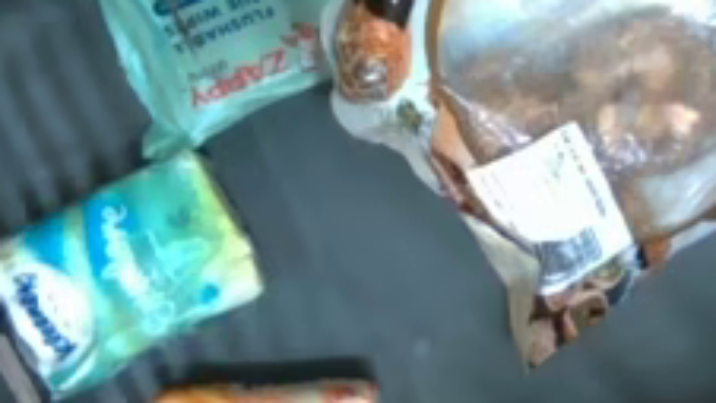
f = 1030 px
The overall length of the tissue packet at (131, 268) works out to 7.4 cm.
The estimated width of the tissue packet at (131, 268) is 4.8 cm.
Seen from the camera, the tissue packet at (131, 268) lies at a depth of 31.2 cm.
